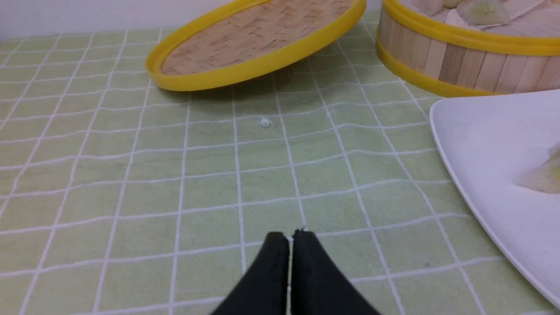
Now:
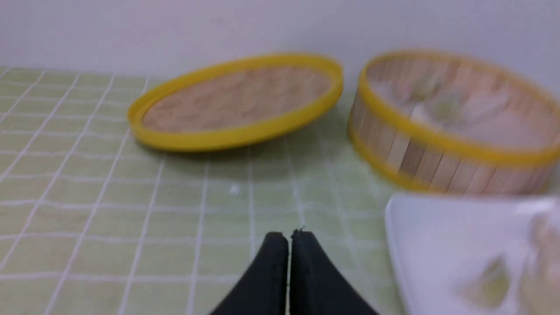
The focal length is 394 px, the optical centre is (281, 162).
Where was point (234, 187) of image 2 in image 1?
[264, 119]
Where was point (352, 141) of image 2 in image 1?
[383, 59]
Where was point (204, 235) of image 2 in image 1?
[242, 167]
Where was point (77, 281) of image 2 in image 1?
[127, 221]
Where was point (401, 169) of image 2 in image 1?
[441, 78]
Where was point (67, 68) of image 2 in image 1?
[80, 31]
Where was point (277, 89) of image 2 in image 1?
[295, 15]
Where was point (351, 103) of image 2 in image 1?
[374, 23]
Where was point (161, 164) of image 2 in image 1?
[187, 107]
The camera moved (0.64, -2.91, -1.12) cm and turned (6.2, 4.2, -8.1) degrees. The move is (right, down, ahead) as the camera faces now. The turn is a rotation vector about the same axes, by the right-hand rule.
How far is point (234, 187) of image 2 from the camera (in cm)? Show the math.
In image 1: (264, 119)
Lens distortion: small
Without the rotation = (264, 119) rotated by (-6.2, -4.2, 8.1) degrees = (238, 158)
Parallax in y = 158 - 187 = -29 px
Pixels from centre = 158 - 162 = -4 px
Depth = (focal length × move down - pixels from centre × move ahead) / parallax = (394 × (-2.91) - (-4) × (-1.12)) / (-29) = (-1146.54 - 4.48) / (-29) = -1151.02 / (-29) = 39.7 cm
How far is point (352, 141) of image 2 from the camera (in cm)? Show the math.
In image 1: (383, 59)
Lens distortion: small
Without the rotation = (383, 59) rotated by (-6.2, -4.2, 8.1) degrees = (361, 117)
Parallax in y = 117 - 141 = -24 px
Pixels from centre = 117 - 162 = -45 px
Depth = (focal length × move down - pixels from centre × move ahead) / parallax = (394 × (-2.91) - (-45) × (-1.12)) / (-24) = (-1146.54 - 50.4) / (-24) = -1196.94 / (-24) = 49.9 cm
